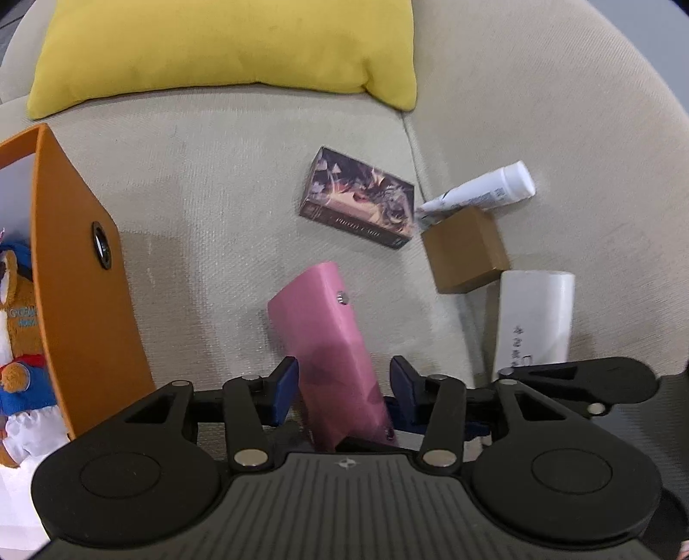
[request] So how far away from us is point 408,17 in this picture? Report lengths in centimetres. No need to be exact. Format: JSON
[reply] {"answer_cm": 27}
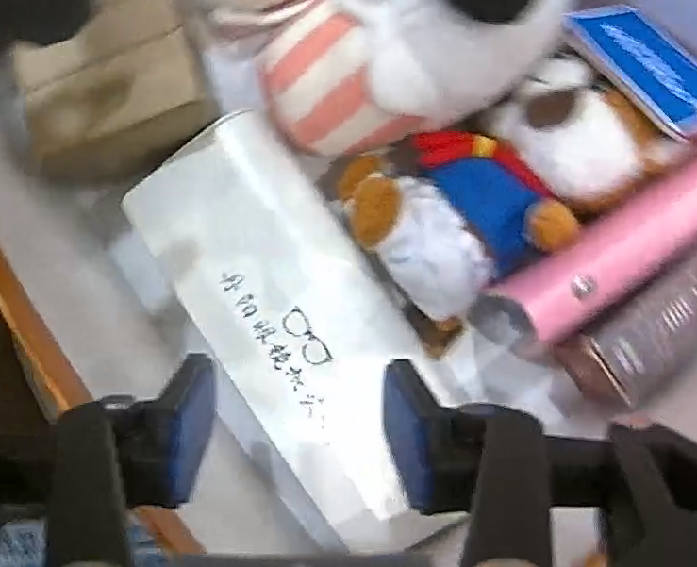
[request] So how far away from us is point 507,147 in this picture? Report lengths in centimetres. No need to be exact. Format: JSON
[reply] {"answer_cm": 23}
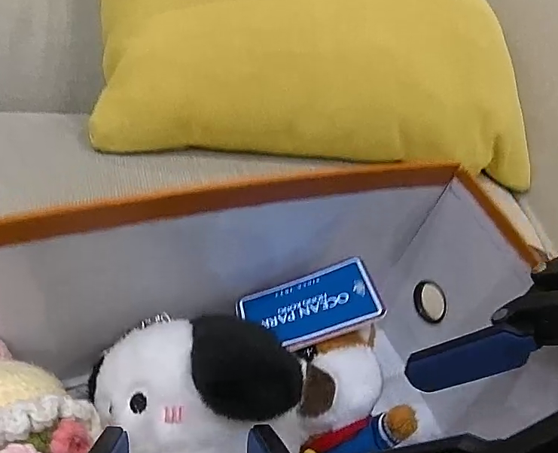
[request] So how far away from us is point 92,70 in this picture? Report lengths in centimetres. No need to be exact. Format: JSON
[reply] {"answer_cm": 46}
